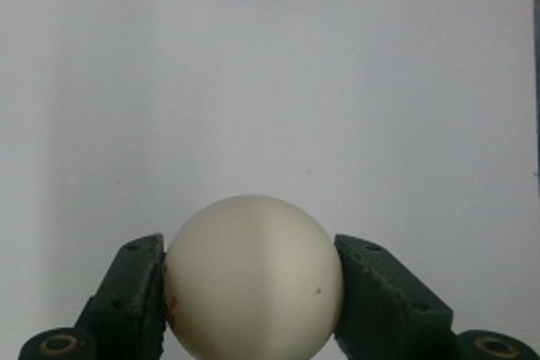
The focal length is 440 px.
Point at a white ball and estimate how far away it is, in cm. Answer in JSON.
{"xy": [253, 265], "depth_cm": 7.6}
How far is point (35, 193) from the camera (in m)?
0.316
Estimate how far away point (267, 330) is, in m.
0.075
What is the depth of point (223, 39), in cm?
29.1
